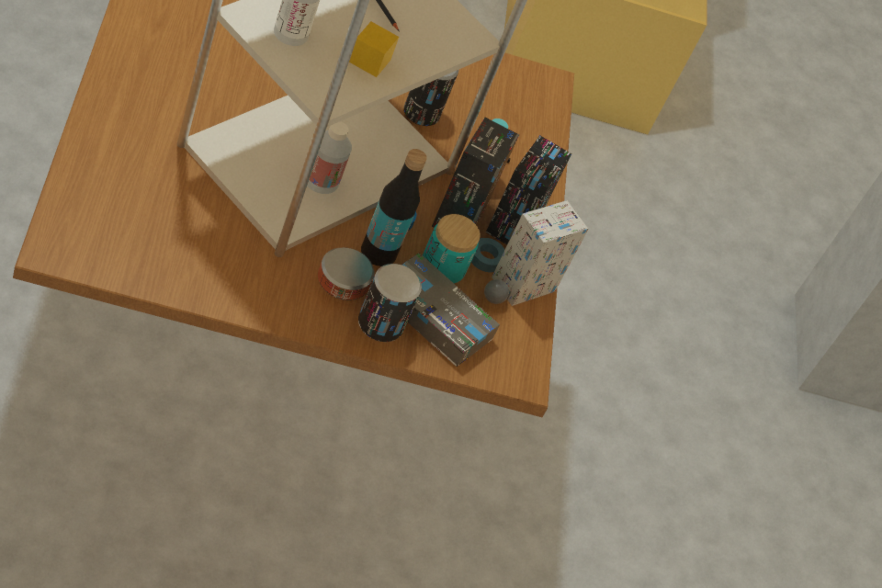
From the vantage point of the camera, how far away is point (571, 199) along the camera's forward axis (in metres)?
4.249

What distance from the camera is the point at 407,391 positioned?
3741 mm

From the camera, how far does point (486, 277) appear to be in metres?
2.853

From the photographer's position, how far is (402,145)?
116.84 inches

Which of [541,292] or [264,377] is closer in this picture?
[541,292]

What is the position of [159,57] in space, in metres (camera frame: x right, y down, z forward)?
(-0.476, -0.400, 2.953)

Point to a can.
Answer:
(345, 274)

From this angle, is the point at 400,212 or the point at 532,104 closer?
the point at 400,212

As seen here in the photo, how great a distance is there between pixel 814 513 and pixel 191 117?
5.878 feet

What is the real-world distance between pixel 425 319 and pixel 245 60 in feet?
2.025

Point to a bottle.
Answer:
(394,212)

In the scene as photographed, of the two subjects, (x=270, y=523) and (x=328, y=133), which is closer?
(x=328, y=133)

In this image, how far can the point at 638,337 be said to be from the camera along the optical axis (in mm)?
4029

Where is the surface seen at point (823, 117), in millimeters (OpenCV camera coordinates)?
(1035, -478, 4724)

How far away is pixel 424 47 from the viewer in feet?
8.862

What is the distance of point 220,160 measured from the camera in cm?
282.8

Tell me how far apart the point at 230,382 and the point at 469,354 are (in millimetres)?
1023

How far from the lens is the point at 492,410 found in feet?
12.387

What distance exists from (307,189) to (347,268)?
0.184 meters
